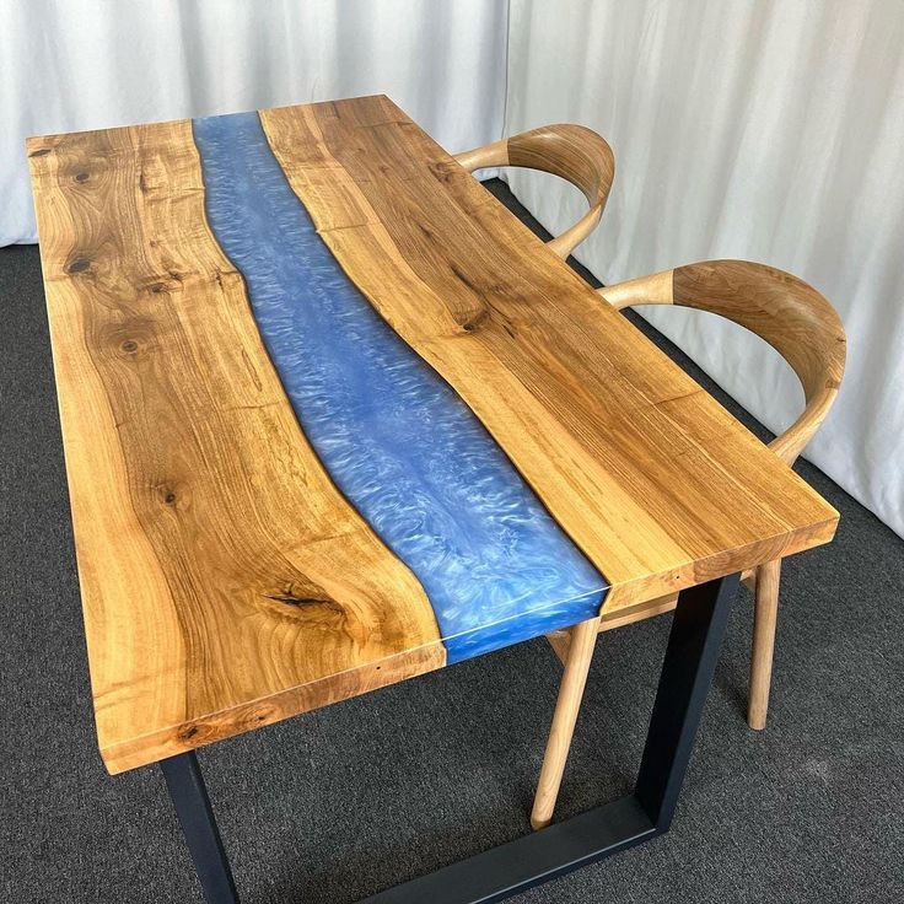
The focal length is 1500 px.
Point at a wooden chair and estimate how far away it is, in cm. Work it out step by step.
Location: (821, 383)
Opposite edges: (541, 826), (781, 275)
Apparent size = sqrt((781 - 541)^2 + (826 - 275)^2) = 601 px
Physical size ≈ 78.6 cm
Distance from the camera = focal length * physical size / apparent size = 1500 * 78.6 / 601 = 196.2 cm
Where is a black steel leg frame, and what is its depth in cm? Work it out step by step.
Location: (558, 835)
Opposite edges: (209, 899), (695, 727)
Apparent size = sqrt((695 - 209)^2 + (899 - 727)^2) = 516 px
Physical size ≈ 66.5 cm
Distance from the camera = focal length * physical size / apparent size = 1500 * 66.5 / 516 = 193.3 cm
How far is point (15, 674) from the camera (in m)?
2.261
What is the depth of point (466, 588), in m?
1.476
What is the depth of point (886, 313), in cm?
247.0
